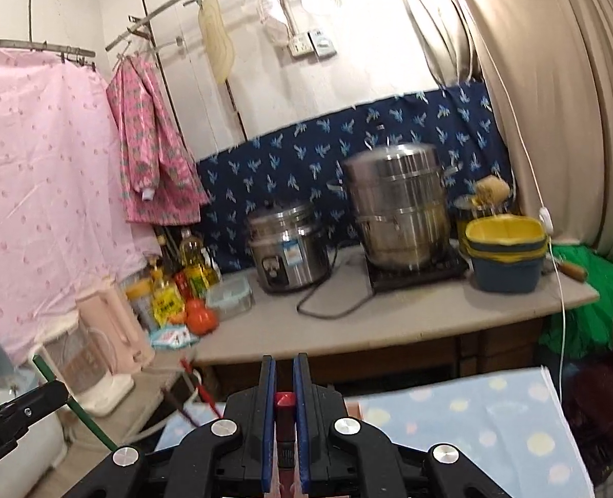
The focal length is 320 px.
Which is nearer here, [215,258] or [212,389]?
[212,389]

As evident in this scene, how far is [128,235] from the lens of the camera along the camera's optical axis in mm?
1102

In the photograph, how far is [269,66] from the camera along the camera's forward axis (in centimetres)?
115.4

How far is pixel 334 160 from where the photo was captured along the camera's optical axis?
1129 mm

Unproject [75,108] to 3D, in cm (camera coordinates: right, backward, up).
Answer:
(-86.4, -89.9, 57.9)

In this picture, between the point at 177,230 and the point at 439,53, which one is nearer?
the point at 439,53

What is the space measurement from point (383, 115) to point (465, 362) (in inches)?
33.56

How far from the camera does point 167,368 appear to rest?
690mm

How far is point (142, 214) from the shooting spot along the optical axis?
1.068 m

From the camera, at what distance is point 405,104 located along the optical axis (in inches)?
40.11

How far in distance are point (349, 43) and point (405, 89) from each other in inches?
11.30

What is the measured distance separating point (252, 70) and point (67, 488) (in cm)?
146.2

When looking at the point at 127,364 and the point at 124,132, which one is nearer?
the point at 127,364

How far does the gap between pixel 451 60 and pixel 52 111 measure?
4.723 ft

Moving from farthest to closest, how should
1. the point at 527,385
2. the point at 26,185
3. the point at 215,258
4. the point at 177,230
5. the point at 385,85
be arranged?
the point at 215,258 → the point at 177,230 → the point at 385,85 → the point at 26,185 → the point at 527,385

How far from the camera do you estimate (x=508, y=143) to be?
0.861m

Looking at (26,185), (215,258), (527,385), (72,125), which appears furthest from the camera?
(215,258)

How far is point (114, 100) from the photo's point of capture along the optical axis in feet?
3.444

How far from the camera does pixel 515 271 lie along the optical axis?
62.4cm

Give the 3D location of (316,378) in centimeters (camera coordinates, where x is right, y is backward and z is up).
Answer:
(3.2, -84.5, -36.5)

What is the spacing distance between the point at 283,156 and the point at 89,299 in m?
0.819

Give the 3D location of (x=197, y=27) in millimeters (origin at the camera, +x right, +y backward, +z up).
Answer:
(-458, -1116, 1021)

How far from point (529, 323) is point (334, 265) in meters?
0.696
